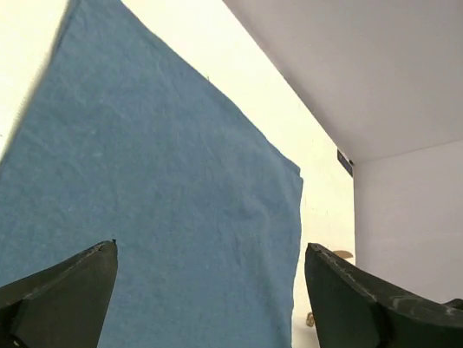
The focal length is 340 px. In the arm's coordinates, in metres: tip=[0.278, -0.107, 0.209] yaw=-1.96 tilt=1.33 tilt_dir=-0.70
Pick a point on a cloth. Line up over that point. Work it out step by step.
Cloth: at (130, 152)
Where the gripper would land: (24, 276)
Gap right in the picture ~ 0.081 m
Gap up in the picture ~ 0.138 m
Picture right, in the arm's axes = (cos(yaw), sin(yaw)) = (cos(-1.96), sin(-1.96)) = (-0.379, -0.925)
Picture up, in the arm's axes = (-sin(yaw), cos(yaw)) = (0.925, -0.379)
Move = gap right * picture right + gap up * picture up = 0.081 * (-0.379, -0.925) + 0.138 * (0.925, -0.379) = (0.097, -0.127) m
New position = tip + move = (0.278, -0.107) + (0.097, -0.127) = (0.375, -0.234) m
Distance to move = sqrt(0.097**2 + (-0.127)**2) = 0.160 m
Already lined up (within 0.02 m)? 0.160 >= 0.02, so no
